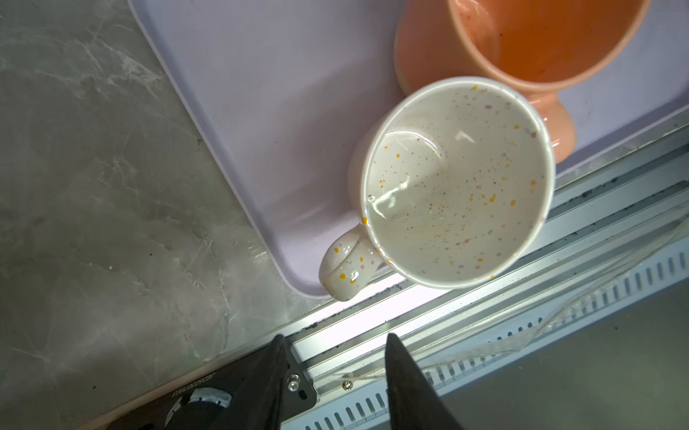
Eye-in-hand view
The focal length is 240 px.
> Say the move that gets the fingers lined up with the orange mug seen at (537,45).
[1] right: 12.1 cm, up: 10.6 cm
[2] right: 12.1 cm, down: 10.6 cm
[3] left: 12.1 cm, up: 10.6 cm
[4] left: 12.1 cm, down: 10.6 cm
1
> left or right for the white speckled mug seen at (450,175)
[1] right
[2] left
1
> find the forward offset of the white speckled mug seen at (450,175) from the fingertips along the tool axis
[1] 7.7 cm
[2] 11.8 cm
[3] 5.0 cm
2
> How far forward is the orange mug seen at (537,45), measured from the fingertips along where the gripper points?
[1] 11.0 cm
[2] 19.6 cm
1
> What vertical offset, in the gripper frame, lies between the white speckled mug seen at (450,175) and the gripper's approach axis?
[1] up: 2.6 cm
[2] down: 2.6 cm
1
